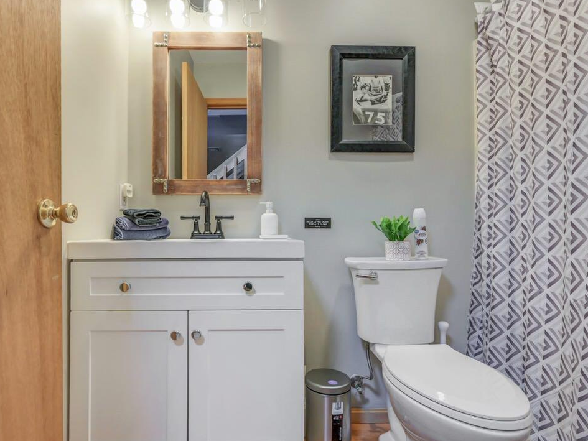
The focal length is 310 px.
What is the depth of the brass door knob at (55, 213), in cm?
74.2
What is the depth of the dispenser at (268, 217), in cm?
139.0
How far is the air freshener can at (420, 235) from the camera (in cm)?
134.7
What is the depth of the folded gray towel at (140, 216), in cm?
130.5
